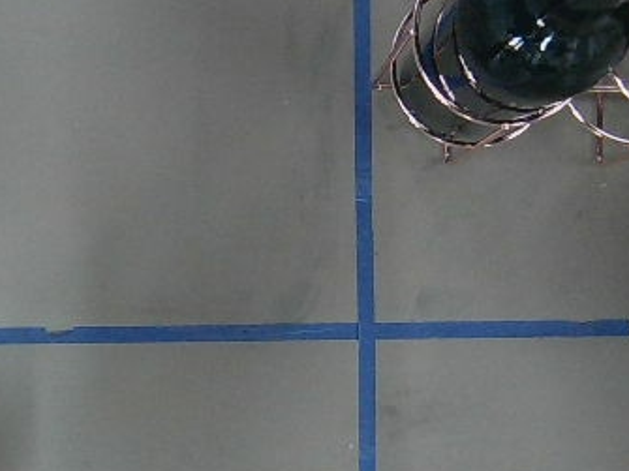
Operator: How far is the spot at <156, 64> from where the picture was taken?
Robot: Estimated at 0.519 metres.
Operator: Please give distance of the spot at <320, 77> from the spot at <322, 179>.
Robot: Looks like 0.060 metres.
Operator: What's the 3D distance the spot at <569, 17> to the spot at <286, 237>?
Robot: Just about 0.221 metres.
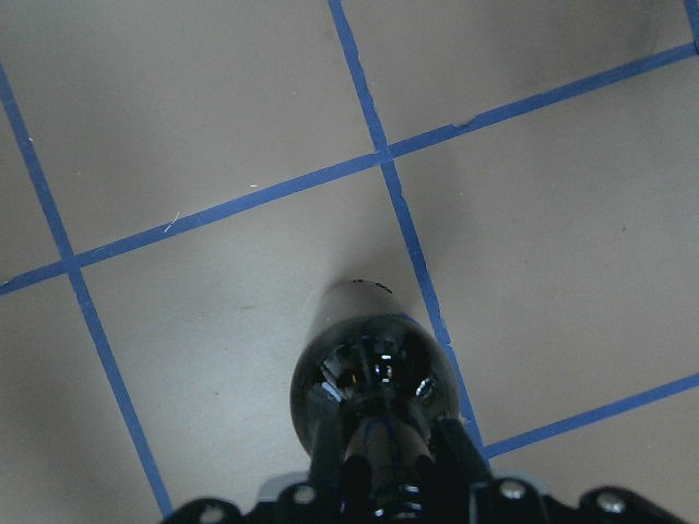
Operator: How far is the spot at <87, 487> from where the picture was taken?
Robot: Estimated at 0.385 metres.
Operator: Please give distance of the spot at <462, 435> from the spot at <208, 239>.
Robot: Looks like 0.273 metres.
Operator: What's the 3D distance the spot at <87, 487> to the spot at <383, 68>?
Robot: Just about 0.386 metres.
